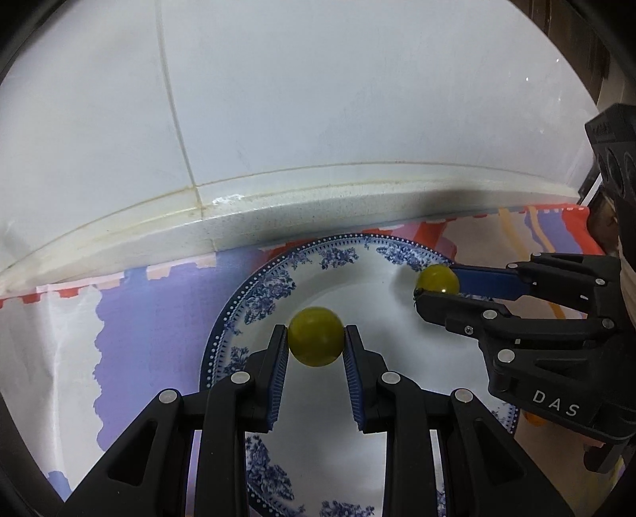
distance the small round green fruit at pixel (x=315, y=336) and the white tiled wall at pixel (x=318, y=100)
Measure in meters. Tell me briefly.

Roughly 0.132m.

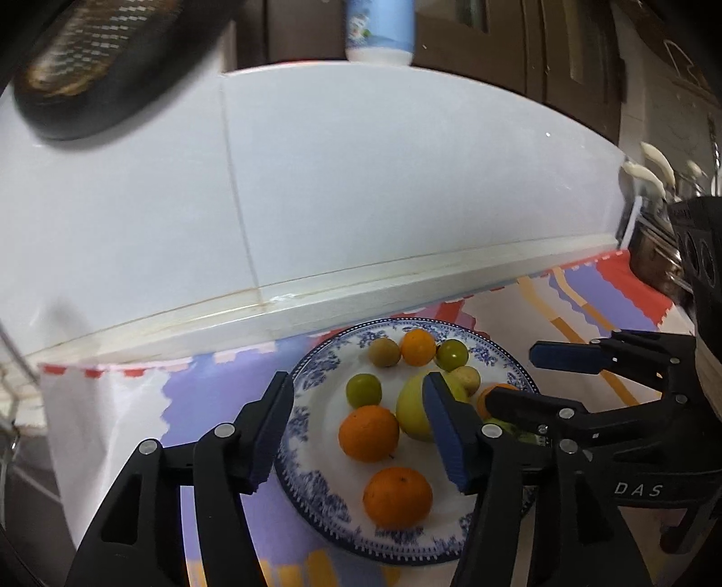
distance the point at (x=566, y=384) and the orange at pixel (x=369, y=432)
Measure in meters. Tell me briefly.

Roughly 0.205m.

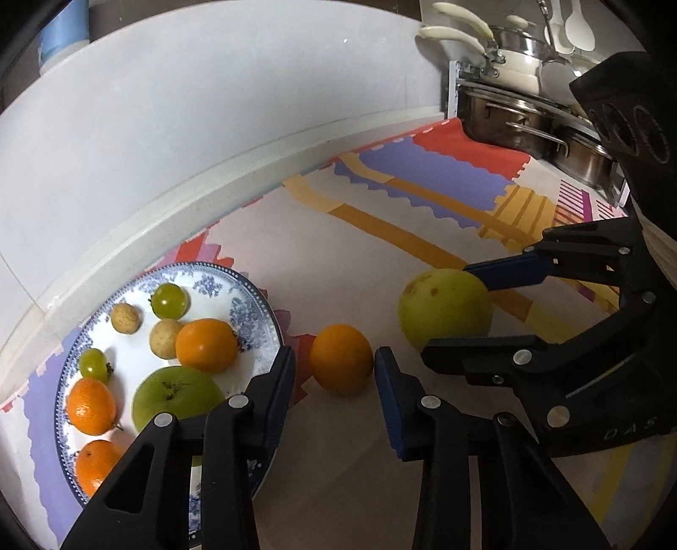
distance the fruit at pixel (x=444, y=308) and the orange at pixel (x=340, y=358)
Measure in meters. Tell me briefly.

Roughly 0.051m.

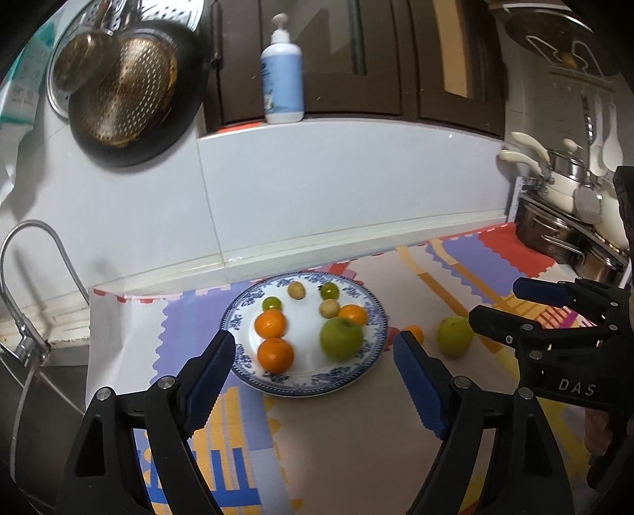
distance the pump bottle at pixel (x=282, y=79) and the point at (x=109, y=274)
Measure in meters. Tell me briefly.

Roughly 0.426m.

